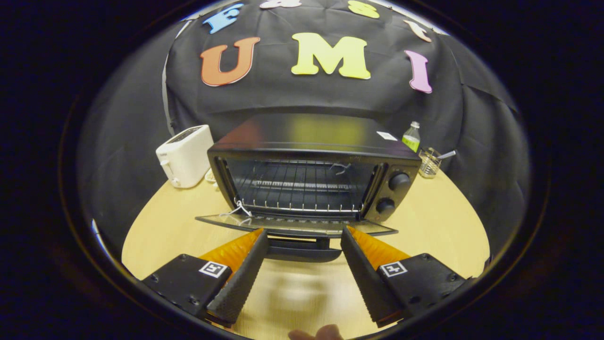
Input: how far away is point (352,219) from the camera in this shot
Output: about 27.0 cm
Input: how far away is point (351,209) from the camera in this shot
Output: about 27.4 cm
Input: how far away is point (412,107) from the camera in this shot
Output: about 56.1 cm
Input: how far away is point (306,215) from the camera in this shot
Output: about 27.8 cm
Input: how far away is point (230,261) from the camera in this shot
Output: about 7.5 cm
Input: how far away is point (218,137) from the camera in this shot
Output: about 64.3 cm
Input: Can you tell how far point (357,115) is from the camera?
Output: about 60.5 cm
